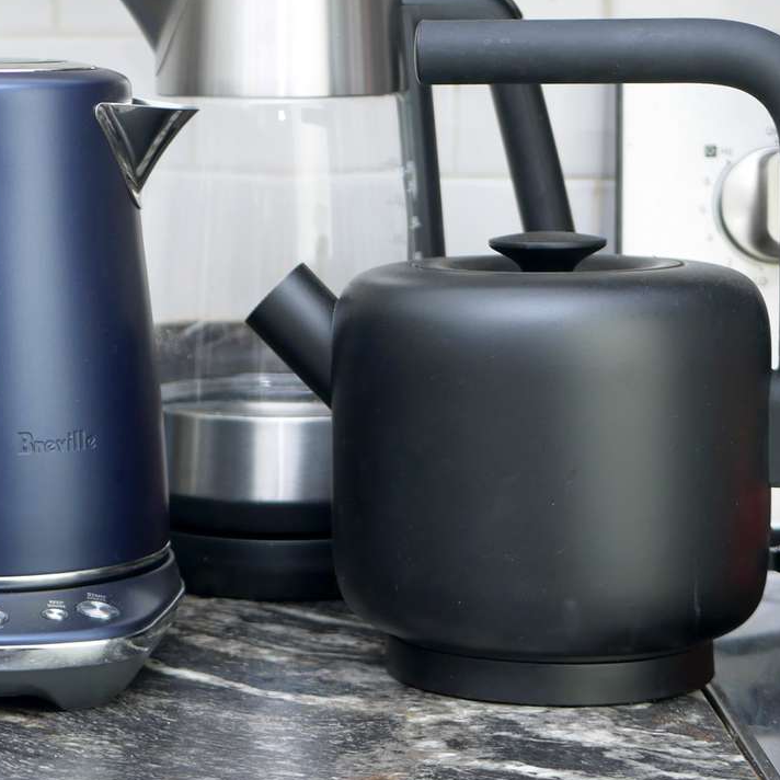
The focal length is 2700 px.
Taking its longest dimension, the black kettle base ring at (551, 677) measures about 125 mm.
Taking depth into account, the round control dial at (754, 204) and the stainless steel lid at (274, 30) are 324 mm apart.
